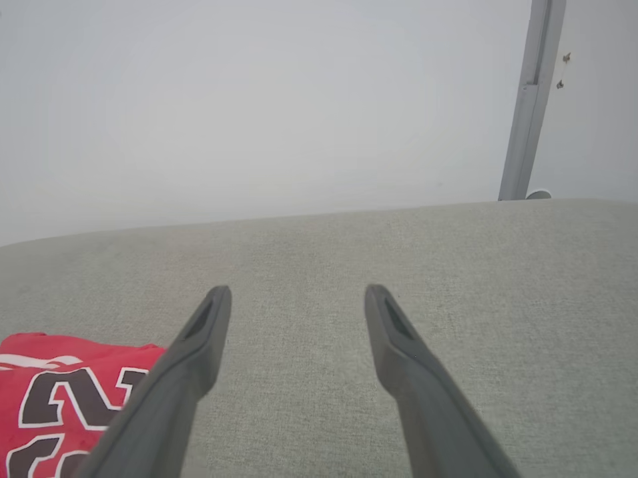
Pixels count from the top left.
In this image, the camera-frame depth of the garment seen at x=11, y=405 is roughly 7.6 inches.
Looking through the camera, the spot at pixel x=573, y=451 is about 7.6 inches away.
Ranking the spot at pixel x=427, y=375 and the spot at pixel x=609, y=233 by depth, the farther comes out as the spot at pixel x=609, y=233.
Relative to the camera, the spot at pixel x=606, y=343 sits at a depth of 9.6 inches.
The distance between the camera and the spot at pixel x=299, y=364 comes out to 10.0 inches.
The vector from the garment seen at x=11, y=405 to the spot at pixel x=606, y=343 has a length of 16.1 inches.
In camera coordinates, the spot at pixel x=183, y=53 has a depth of 20.3 inches.
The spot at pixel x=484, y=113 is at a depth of 21.7 inches.
